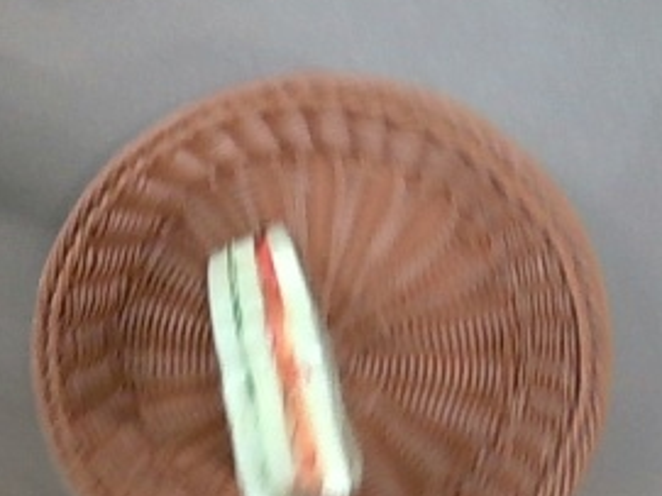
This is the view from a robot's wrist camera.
Q1. How distant is point (47, 128) from point (348, 1) in cm? Tell me briefly.
A1. About 17.4 centimetres, straight-line.

Q2. How distant is the sandwich at pixel (279, 375) from the basket at pixel (475, 316) in cm? Tell me briefly.
A2. About 12.6 centimetres, straight-line.

Q3. How distant is point (267, 189) from point (218, 213) in cm? Tell me briefly.
A3. About 2.9 centimetres, straight-line.

Q4. How distant is point (475, 162) from point (655, 318) in cm? Tell me briefly.
A4. About 15.0 centimetres, straight-line.

Q5. Taking 100 centimetres as the threshold, is point (377, 423) beyond it from the camera? Answer yes or no.
A5. No.

Q6. Tell me how much more distant the basket at pixel (475, 316) is than the sandwich at pixel (279, 375). Report lengths in cm. Answer in a sentence.
A6. The basket at pixel (475, 316) sits 7.1 centimetres further back.

